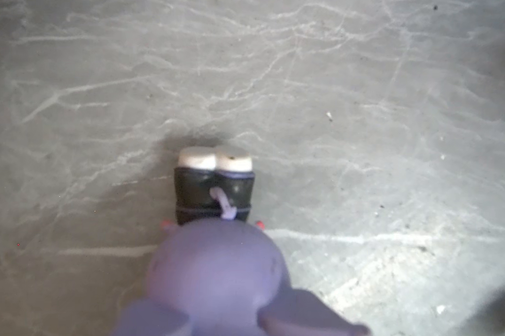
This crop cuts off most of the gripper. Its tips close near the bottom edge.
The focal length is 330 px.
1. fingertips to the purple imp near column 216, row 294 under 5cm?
yes
